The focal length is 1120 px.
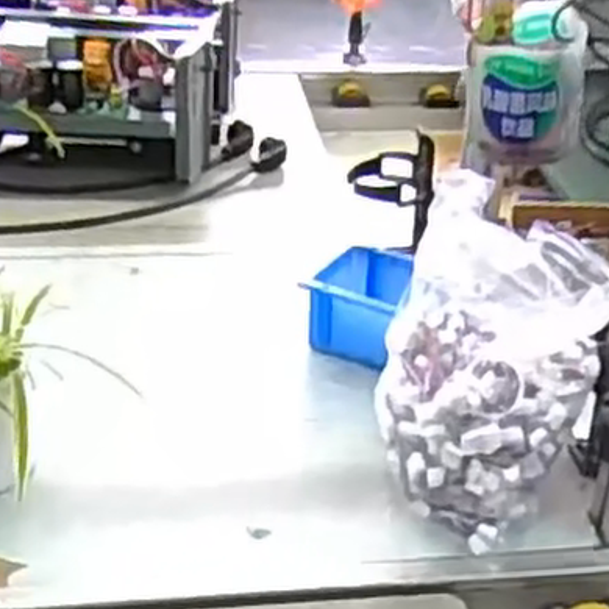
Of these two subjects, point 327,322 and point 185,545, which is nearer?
point 185,545

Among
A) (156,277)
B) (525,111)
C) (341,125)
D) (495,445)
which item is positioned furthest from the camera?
(341,125)

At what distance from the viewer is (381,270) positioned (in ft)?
3.508

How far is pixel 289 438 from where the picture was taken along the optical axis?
0.946 meters

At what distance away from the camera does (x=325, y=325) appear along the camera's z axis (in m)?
1.006

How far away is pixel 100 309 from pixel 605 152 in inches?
31.09

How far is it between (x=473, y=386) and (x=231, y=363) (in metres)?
0.303

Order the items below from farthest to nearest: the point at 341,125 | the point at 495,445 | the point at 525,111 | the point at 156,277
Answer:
the point at 341,125
the point at 156,277
the point at 495,445
the point at 525,111

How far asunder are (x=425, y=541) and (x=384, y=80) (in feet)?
3.705

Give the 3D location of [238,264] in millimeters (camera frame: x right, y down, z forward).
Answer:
(-70, -42, 1197)

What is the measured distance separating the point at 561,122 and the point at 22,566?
0.474m

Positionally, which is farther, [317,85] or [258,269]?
[317,85]

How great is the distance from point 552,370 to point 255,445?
0.889 ft

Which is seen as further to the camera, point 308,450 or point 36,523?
point 308,450

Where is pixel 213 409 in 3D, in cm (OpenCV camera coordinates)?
(-7.9, 9.2, 97.0)

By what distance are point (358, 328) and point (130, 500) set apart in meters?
0.266

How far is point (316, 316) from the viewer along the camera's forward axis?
1008 millimetres

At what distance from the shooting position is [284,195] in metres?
1.374

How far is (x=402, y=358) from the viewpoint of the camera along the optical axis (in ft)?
2.749

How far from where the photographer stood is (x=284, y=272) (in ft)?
3.908

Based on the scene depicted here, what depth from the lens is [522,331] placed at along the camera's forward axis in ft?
2.707

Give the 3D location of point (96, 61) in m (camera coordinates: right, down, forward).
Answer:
(-0.244, -0.284, 1.338)

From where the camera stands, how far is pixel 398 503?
0.839m
